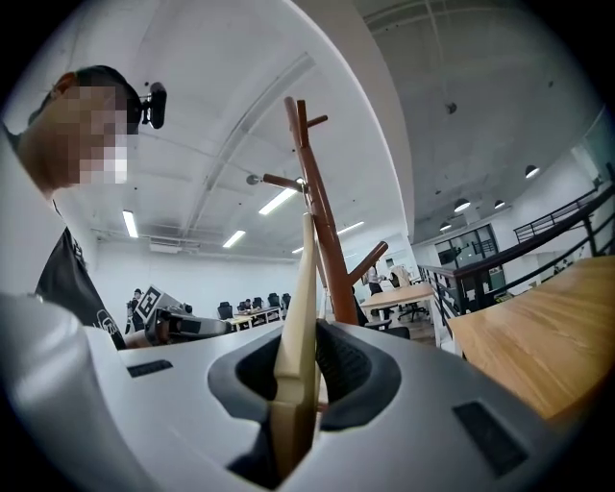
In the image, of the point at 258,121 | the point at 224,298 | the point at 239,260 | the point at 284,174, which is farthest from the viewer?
the point at 239,260

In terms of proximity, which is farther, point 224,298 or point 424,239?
point 424,239

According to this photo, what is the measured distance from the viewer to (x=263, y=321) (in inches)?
185.98

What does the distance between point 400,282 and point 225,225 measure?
16.853 ft

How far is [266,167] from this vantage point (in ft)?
8.593

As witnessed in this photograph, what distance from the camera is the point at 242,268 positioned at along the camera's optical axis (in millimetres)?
5312

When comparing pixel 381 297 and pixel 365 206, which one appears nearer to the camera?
pixel 381 297

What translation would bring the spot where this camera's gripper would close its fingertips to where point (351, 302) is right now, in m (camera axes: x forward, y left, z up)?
(0.090, -0.069, -0.028)

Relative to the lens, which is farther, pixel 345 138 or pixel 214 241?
pixel 214 241

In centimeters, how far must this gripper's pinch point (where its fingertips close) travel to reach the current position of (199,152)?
250.3

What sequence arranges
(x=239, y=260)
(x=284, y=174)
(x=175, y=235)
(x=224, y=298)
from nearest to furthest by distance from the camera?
1. (x=284, y=174)
2. (x=175, y=235)
3. (x=224, y=298)
4. (x=239, y=260)

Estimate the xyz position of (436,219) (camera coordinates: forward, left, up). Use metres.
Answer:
(5.309, -5.875, 1.210)

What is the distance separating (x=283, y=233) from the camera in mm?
5814

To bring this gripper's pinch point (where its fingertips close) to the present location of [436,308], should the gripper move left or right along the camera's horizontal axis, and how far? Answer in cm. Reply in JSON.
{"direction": "right", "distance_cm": 150.7}

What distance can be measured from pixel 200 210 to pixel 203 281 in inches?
96.26

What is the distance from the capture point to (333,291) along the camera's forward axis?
0.203m

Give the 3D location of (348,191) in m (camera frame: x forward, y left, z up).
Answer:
(3.896, -1.138, 1.542)

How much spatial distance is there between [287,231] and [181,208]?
11.949 ft

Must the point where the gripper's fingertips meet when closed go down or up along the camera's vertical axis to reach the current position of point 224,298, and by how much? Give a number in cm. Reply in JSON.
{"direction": "down", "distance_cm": 177.0}

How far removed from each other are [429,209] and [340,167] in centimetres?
477.8

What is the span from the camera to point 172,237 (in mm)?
3188

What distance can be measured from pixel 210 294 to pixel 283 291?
301.3cm

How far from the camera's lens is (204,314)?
382.3 cm

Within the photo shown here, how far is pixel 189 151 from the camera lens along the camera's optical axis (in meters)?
1.673

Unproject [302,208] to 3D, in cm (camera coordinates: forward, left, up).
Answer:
(429.8, 18.0, 114.8)

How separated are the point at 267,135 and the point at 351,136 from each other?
1.472m

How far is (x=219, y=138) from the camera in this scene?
1.680 m
